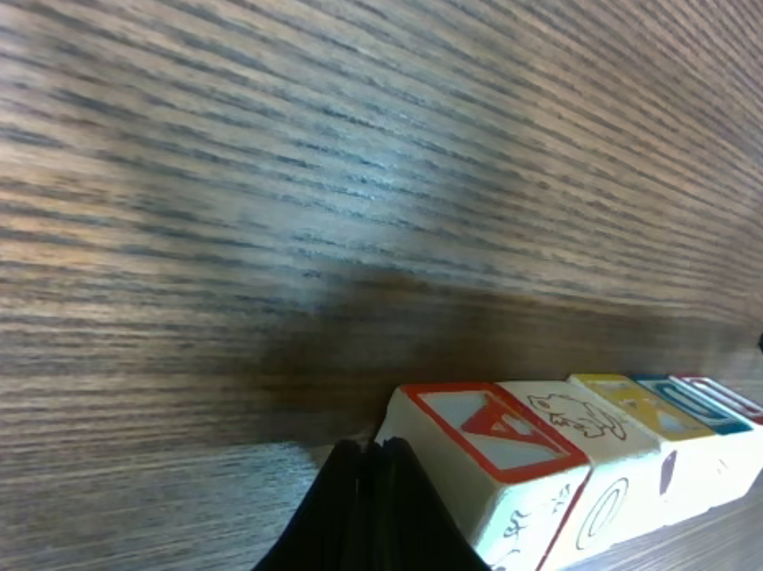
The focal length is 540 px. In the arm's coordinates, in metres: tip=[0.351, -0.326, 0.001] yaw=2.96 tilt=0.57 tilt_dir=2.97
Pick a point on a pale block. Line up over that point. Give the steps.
Pale block: pixel (507, 470)
Going straight down, the gripper lands at: (341, 428)
Error right in the picture ≈ 0.018 m
Error up in the picture ≈ 0.002 m
Picture right, in the arm's axes = (cos(yaw), sin(yaw)) = (cos(2.96), sin(2.96)) = (-0.984, 0.181)
Picture up, in the arm's axes = (-sin(yaw), cos(yaw)) = (-0.181, -0.984)
Move = error right × picture right + error up × picture up = 0.018 × (-0.984, 0.181) + 0.002 × (-0.181, -0.984) = (-0.018, 0.001) m
Target = tip + move = (0.351, -0.326) + (-0.018, 0.001) = (0.333, -0.325) m
Distance to move = √((-0.018)² + 0.001²) = 0.018 m
Already lined up (within 0.02 m)? 0.018 < 0.02, so yes
